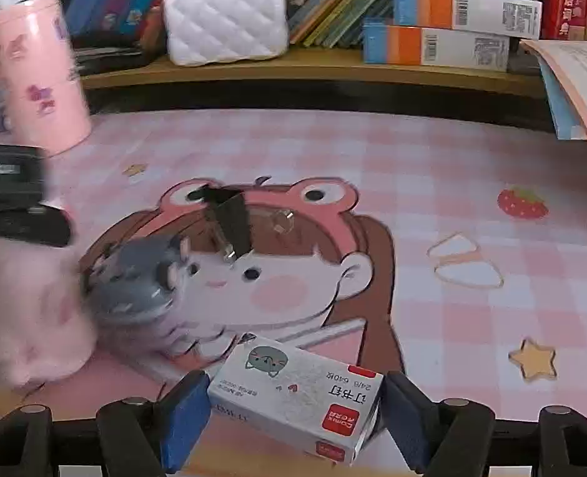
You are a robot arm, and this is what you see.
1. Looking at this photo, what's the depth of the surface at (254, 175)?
0.359 meters
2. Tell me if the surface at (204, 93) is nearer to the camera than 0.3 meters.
No
